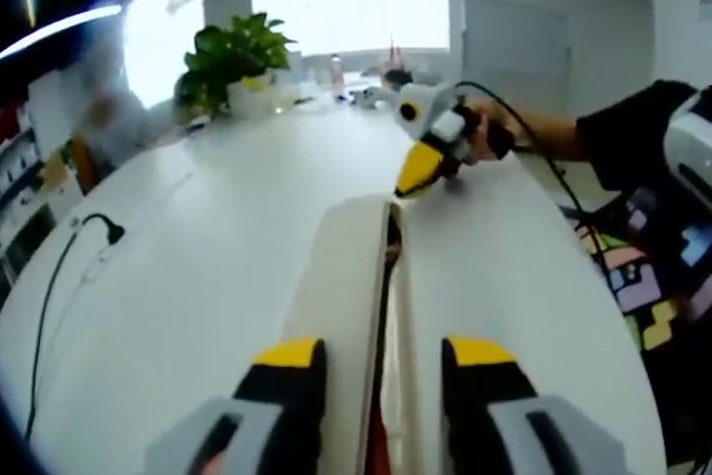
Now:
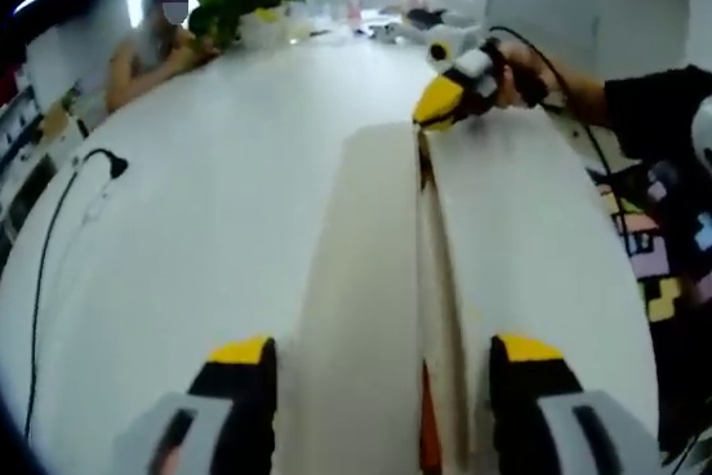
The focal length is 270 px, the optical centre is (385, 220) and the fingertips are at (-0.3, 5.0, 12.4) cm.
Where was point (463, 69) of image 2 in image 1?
[440, 133]
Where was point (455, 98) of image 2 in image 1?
[435, 166]
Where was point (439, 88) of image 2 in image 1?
[419, 156]
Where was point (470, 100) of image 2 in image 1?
[447, 165]
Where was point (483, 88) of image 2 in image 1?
[458, 152]
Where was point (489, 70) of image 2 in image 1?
[463, 131]
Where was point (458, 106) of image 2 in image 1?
[437, 172]
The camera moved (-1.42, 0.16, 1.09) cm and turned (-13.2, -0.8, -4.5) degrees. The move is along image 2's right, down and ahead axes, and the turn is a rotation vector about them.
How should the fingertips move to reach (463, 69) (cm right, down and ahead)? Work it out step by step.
Match in image 1: (440, 133)
Lens distortion: too large to triangulate
Depth ≈ 18.9 cm
Right of the camera ≈ 6.4 cm
Down from the camera ≈ -12.4 cm
From the fingertips = (right, down, depth) − fingertips = (6.4, -12.4, 18.9) − (-0.3, 5.0, 12.4) = (6.7, -17.4, 6.5) cm
Between the fingers? no
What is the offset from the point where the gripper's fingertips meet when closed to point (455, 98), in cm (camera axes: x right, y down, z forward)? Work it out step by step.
Match in image 1: (435, 166)
Lens distortion: too large to triangulate
Depth ≈ 18.9 cm
Right of the camera ≈ 5.5 cm
Down from the camera ≈ -9.5 cm
From the fingertips = (right, down, depth) − fingertips = (5.5, -9.5, 18.9) − (-0.3, 5.0, 12.4) = (5.8, -14.5, 6.5) cm
Between the fingers? no
